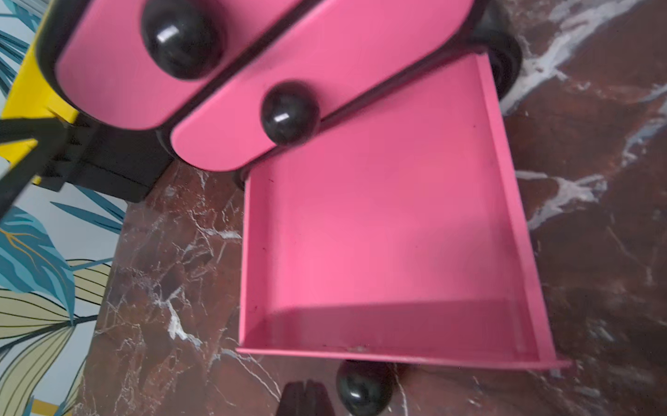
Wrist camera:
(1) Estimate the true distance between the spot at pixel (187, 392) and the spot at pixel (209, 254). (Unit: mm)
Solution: 124
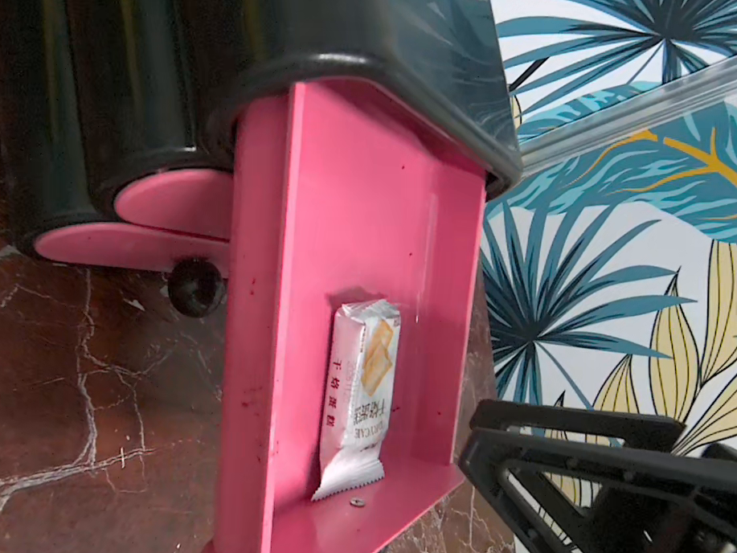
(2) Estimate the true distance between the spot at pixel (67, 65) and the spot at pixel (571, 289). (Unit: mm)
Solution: 792
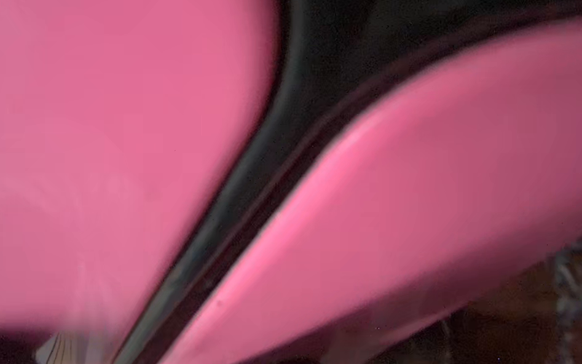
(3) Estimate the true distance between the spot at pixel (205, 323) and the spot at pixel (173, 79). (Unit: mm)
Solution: 48
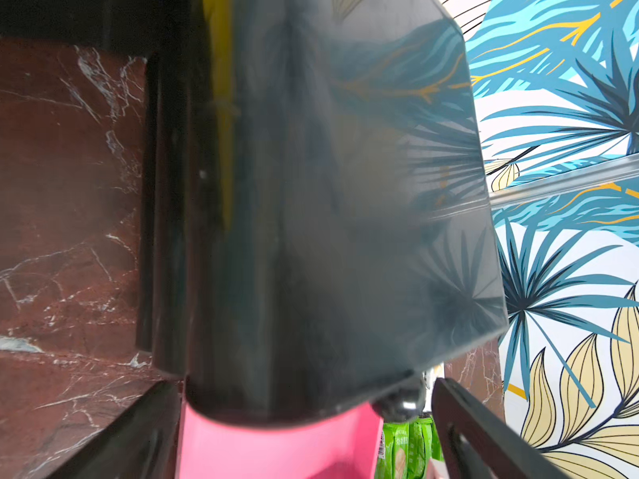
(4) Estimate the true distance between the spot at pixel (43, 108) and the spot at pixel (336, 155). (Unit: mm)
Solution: 220
